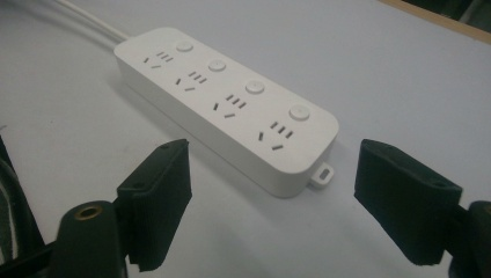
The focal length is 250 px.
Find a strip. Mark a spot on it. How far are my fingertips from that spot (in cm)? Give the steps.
Where the fingertips would meet: at (264, 158), depth ≈ 11.2 cm
Strip: at (226, 104), depth ≈ 18.4 cm
Forward = object depth - fingertip depth = 18.4 - 11.2 = 7.2 cm
Right of the fingertips ≈ -2.2 cm
Down from the fingertips ≈ -3.4 cm
Straight-line distance = sqrt(forward^2 + right^2 + down^2) = sqrt(7.2^2 + (-2.2)^2 + (-3.4)^2) = 8.3 cm
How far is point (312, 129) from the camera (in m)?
0.173
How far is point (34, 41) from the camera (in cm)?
27.6
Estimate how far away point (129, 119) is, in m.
0.210
